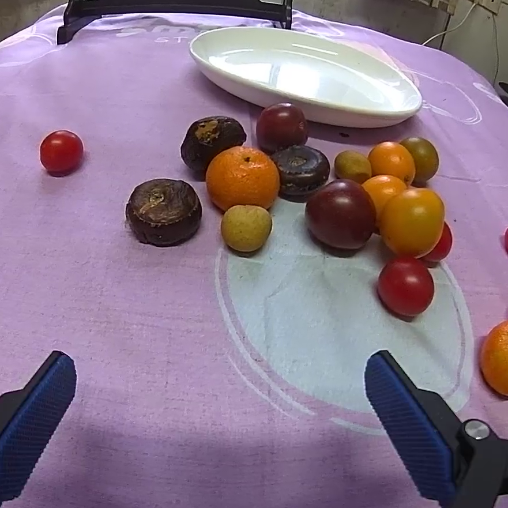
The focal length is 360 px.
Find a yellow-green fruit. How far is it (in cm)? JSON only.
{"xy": [245, 224], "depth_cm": 18.2}
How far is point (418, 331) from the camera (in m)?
0.17
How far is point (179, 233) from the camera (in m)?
0.19
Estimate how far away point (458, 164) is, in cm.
29.0
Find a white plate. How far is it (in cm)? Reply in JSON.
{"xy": [341, 86], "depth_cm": 35.5}
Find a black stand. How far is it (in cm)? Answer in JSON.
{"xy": [85, 8], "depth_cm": 45.4}
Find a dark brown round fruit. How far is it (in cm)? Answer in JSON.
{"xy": [165, 209], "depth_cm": 18.6}
